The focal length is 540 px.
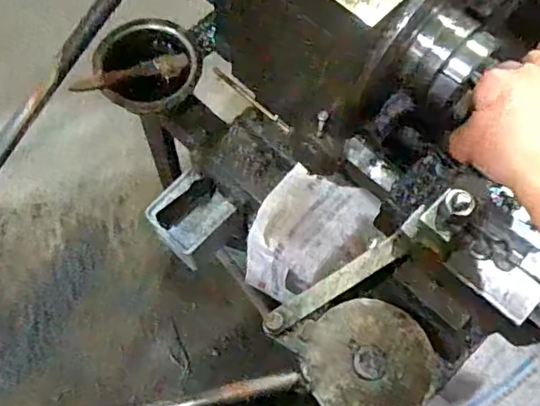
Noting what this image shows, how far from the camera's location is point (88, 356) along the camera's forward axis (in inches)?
52.23

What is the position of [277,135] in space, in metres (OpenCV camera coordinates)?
(0.005, -0.084, 0.692)

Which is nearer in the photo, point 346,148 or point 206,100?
point 346,148

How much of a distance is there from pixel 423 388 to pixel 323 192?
0.886 ft

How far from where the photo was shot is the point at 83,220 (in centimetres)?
146.8

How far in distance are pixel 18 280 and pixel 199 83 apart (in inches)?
38.07

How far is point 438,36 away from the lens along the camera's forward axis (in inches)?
17.82

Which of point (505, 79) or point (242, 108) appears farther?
point (242, 108)

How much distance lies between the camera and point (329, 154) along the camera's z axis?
0.56 meters

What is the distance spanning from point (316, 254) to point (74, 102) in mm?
1063

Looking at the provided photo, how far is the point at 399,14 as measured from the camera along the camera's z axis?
422 millimetres

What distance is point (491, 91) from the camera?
0.40 m

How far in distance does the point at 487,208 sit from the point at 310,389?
0.651 feet

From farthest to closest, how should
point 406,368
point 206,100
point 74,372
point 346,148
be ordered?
point 74,372, point 206,100, point 346,148, point 406,368

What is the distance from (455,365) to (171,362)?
3.201 feet

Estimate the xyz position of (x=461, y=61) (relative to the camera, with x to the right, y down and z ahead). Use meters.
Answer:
(0.150, -0.113, 0.458)

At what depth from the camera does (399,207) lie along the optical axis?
1.701 feet

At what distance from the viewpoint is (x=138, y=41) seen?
0.68 metres

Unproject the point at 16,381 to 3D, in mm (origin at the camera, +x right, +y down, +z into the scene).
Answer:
(-648, 454, 1306)

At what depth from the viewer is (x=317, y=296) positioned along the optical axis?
450 millimetres

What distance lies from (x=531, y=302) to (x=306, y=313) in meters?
0.17

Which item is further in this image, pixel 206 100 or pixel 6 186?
pixel 6 186

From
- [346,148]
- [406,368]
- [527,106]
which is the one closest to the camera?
[527,106]
